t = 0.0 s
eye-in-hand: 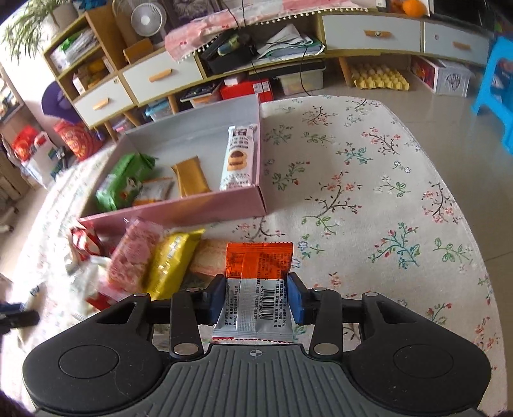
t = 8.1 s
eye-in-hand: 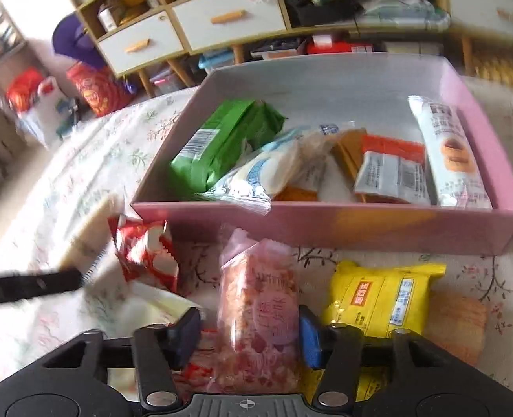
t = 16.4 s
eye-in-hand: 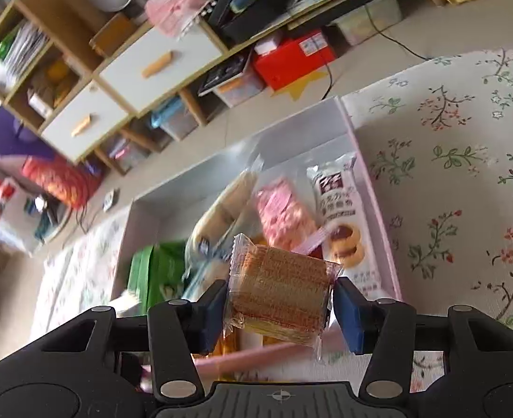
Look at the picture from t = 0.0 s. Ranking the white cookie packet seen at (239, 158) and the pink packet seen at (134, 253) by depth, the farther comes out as the white cookie packet.
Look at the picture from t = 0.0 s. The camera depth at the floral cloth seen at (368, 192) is 23 centimeters.
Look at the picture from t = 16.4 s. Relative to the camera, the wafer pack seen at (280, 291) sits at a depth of 13 centimeters.
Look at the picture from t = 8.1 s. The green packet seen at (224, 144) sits 20 centimeters from the camera.
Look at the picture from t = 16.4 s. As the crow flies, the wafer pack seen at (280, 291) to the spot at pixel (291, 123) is 21 centimeters.
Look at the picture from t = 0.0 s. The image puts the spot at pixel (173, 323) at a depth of 7 centimeters.
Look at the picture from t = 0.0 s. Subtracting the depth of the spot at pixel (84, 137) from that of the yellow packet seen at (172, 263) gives -97 centimeters.
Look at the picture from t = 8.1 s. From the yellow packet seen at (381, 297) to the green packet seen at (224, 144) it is 14 centimeters.
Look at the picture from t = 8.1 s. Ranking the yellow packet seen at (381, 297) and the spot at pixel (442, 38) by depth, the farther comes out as the spot at pixel (442, 38).
